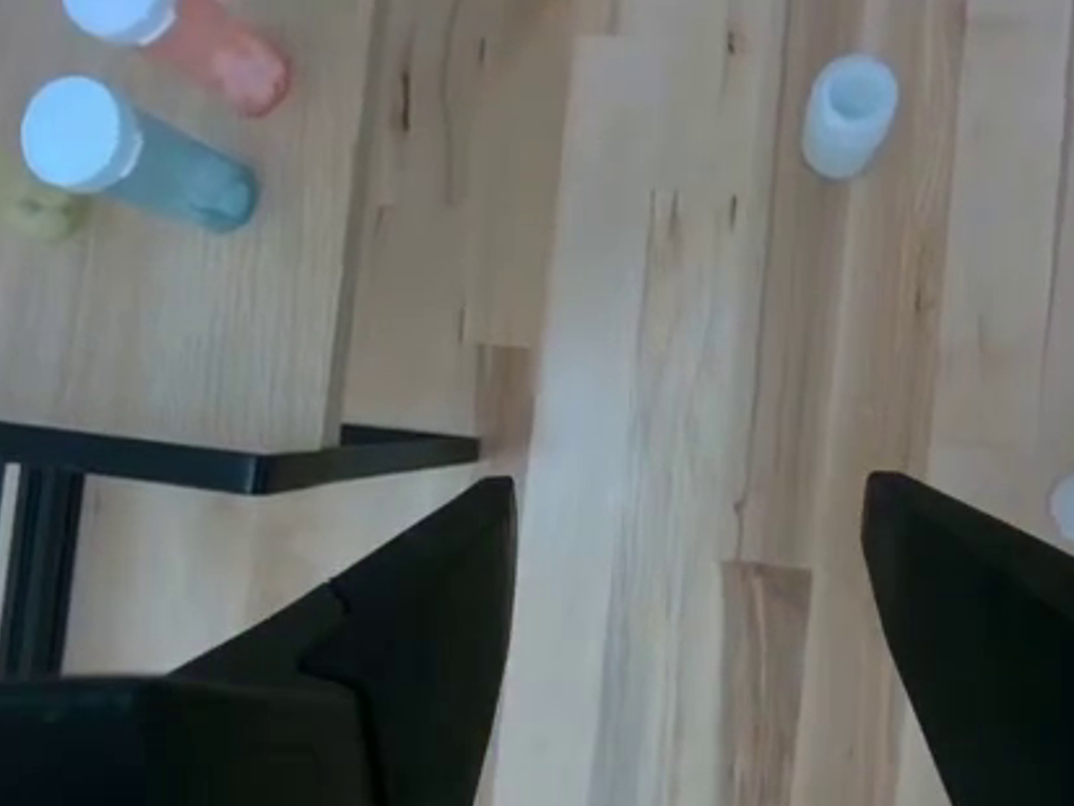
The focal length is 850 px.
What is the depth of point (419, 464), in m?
0.32
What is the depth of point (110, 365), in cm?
26.0
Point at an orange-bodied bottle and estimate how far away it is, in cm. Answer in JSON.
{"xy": [139, 6], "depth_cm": 19.7}
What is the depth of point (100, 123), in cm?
19.7
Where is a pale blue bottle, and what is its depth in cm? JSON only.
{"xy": [102, 149], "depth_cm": 19.7}
